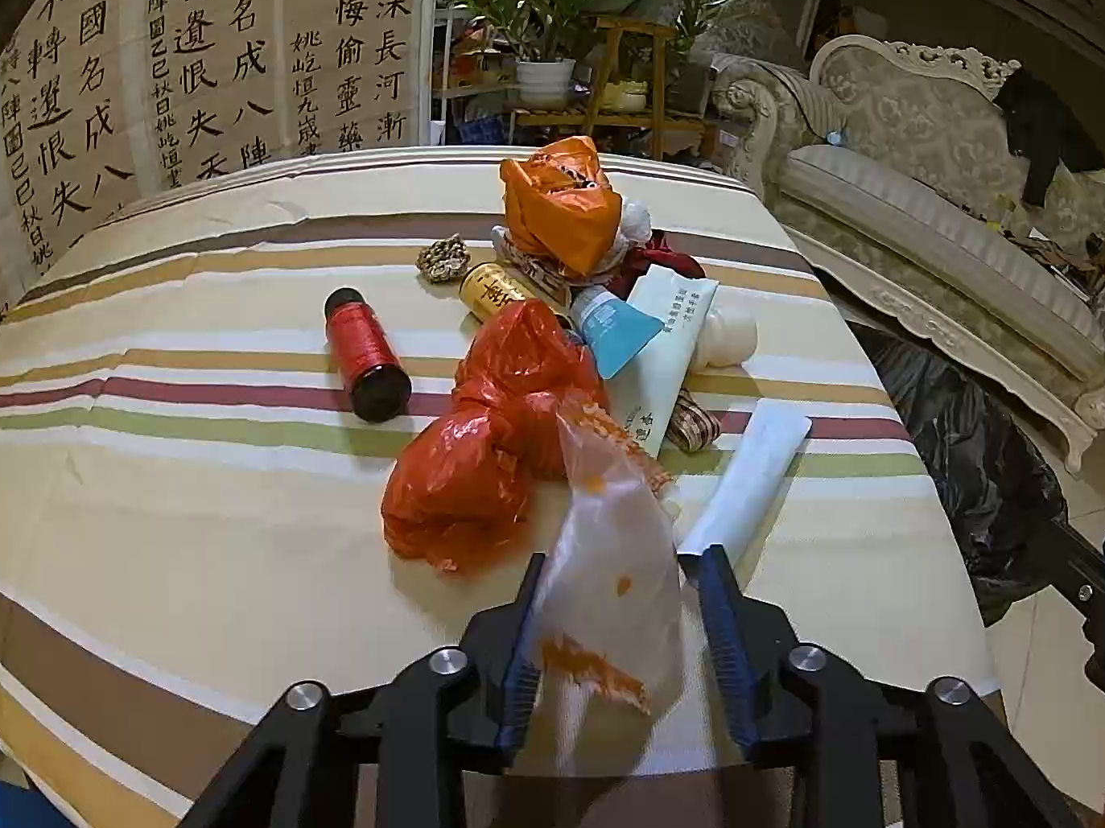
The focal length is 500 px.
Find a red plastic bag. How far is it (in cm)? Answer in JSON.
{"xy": [456, 498], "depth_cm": 11.9}
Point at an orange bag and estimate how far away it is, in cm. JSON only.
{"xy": [563, 207], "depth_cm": 18.5}
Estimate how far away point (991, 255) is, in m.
1.112
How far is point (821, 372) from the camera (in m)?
0.219
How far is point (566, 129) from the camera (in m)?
1.170
